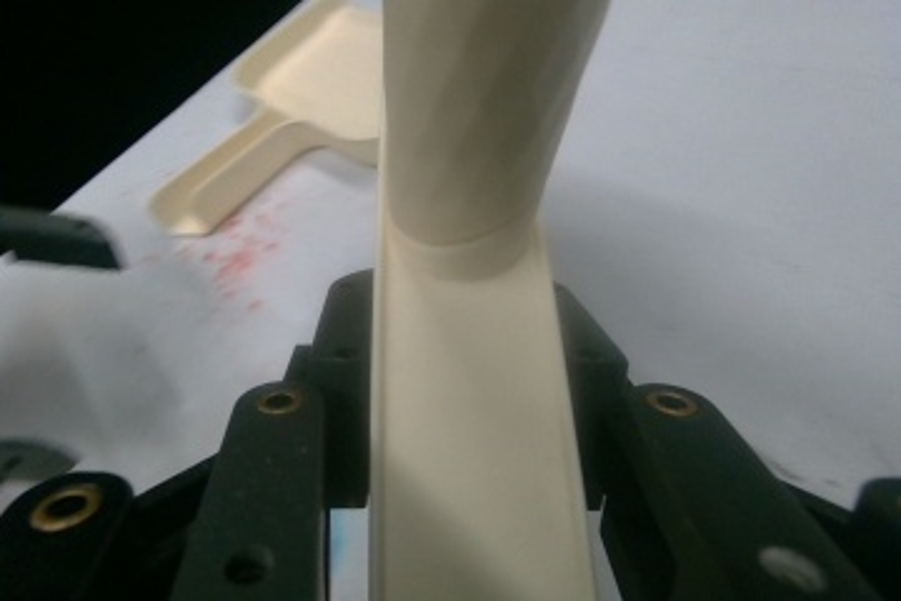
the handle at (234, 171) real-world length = 8.4 cm
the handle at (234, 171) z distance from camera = 26.1 cm
